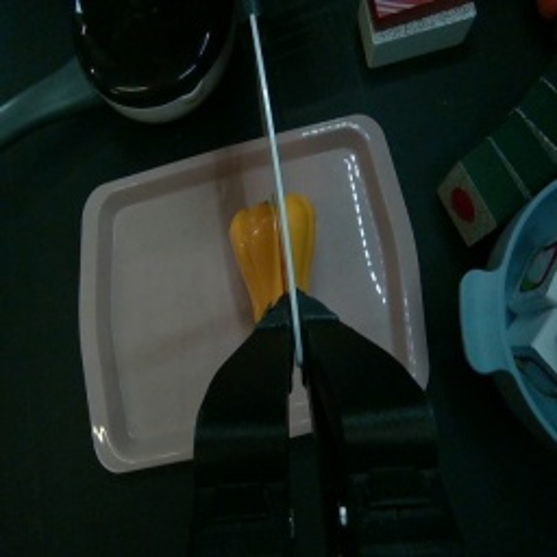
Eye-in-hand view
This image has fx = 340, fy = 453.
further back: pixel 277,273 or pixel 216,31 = pixel 216,31
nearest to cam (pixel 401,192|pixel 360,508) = pixel 360,508
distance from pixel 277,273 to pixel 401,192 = 11 cm
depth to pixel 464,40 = 27 cm
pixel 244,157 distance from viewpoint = 27 cm
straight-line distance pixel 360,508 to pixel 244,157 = 23 cm
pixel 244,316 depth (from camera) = 25 cm
